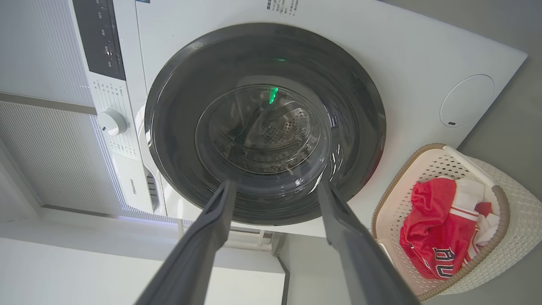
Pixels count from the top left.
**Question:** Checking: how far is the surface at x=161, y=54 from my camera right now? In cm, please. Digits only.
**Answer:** 34.7

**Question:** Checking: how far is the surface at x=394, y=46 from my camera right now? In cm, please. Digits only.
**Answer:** 33.1

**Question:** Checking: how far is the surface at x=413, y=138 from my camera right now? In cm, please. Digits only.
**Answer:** 44.0

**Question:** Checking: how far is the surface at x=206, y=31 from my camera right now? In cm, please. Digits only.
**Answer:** 32.9

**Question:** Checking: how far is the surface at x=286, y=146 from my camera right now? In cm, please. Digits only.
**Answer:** 50.4

